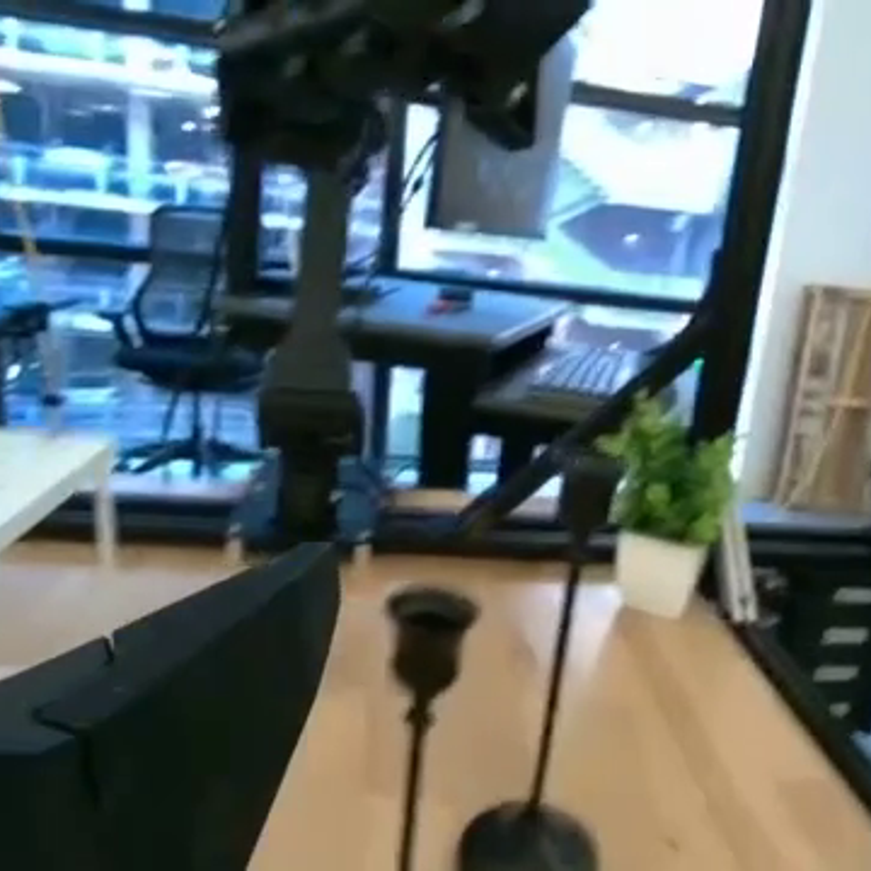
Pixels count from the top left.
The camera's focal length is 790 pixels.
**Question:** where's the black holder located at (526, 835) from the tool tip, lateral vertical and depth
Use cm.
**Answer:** left: 2.1, down: 25.2 and forward: 19.4

